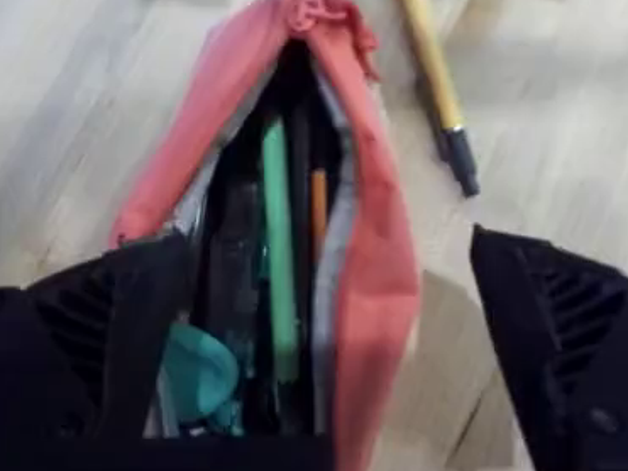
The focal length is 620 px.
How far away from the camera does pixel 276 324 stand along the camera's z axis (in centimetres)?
25.7

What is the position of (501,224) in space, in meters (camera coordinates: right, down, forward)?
(0.091, -0.005, 0.300)

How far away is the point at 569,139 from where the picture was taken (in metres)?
0.305

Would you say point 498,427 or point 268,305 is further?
point 498,427

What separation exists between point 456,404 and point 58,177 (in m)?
0.215

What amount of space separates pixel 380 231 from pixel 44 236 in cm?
16.3

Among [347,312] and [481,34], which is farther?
[481,34]

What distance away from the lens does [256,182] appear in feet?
0.865

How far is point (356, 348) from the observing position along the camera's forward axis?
0.225m

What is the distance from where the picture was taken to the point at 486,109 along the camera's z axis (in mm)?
305

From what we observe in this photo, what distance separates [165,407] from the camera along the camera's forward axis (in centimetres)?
25.1

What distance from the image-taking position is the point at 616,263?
0.300 meters

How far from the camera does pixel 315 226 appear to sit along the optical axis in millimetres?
255

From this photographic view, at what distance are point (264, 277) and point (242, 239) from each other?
1.9 centimetres

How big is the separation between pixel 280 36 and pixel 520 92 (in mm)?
144

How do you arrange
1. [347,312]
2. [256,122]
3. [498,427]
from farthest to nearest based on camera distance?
[498,427] > [256,122] > [347,312]

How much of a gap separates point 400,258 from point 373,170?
0.037 metres

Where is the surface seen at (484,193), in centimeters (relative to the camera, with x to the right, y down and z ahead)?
(8.4, -2.0, 30.1)

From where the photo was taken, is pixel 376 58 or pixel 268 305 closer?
pixel 268 305

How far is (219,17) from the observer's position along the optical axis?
0.304 meters

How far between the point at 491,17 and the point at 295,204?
0.481 ft

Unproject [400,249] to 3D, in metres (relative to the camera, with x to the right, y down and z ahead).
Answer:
(0.032, 0.005, 0.232)

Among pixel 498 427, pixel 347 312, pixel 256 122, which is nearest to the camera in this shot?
pixel 347 312
